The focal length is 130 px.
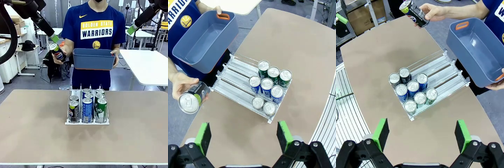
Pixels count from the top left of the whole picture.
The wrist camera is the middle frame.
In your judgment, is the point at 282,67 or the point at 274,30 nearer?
the point at 282,67

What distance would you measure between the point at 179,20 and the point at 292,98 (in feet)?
2.191

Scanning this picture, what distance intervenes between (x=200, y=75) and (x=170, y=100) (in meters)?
1.427

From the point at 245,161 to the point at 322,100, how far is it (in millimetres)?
496

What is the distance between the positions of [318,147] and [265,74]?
0.484 metres

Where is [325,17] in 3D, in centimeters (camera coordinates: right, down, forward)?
(141.8, -125.0, 186.8)

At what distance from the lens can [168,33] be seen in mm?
441

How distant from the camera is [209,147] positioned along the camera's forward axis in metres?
0.588

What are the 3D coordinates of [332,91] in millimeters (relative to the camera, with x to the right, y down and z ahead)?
(523, 50, 707)

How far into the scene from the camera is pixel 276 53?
2.324 ft

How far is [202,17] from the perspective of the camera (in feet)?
1.672

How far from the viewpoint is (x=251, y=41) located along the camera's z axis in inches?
30.20

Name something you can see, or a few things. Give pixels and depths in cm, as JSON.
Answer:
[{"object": "held can", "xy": [191, 99], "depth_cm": 25.7}, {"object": "dispenser", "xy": [236, 87], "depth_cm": 67.3}]

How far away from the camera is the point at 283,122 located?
0.439ft

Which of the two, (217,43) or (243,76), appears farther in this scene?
(243,76)

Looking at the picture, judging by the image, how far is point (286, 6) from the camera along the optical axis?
6.835ft

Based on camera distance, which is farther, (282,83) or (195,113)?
(195,113)

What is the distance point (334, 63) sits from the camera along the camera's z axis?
2.071 feet
